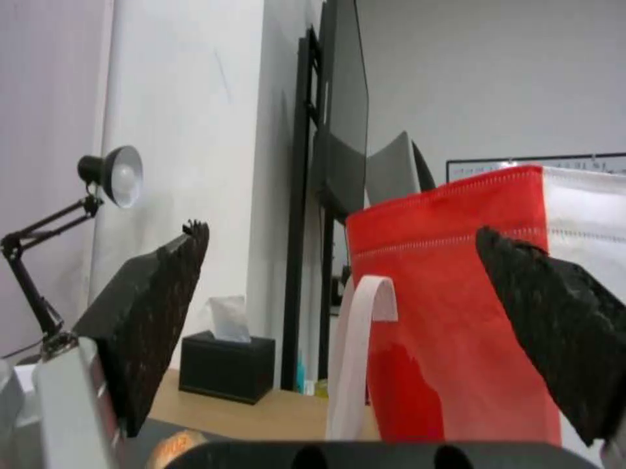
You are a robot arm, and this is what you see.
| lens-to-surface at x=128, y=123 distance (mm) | 1008 |
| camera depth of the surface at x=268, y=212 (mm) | 996 |
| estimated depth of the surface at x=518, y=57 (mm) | 2665 |
